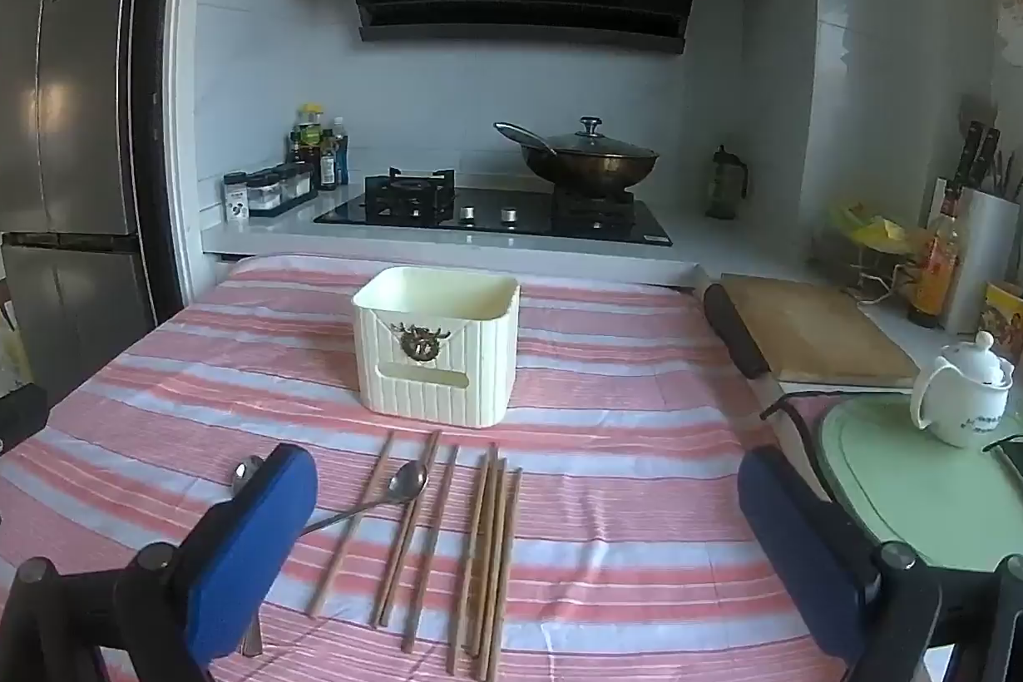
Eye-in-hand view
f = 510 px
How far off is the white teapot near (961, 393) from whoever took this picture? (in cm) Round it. 34 cm.
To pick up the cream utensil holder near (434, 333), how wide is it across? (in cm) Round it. 17 cm.
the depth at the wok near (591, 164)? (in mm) 1041 mm.
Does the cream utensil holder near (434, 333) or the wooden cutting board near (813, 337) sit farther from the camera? The wooden cutting board.
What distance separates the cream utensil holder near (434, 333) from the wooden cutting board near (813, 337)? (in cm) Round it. 47 cm.
